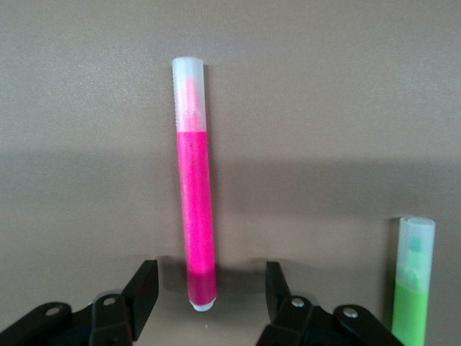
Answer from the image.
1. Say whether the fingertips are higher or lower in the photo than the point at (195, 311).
Higher.
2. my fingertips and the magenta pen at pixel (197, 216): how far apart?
0.044 m.
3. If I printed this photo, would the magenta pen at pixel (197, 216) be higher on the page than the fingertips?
Yes.
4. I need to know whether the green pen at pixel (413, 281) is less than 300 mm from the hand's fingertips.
Yes.
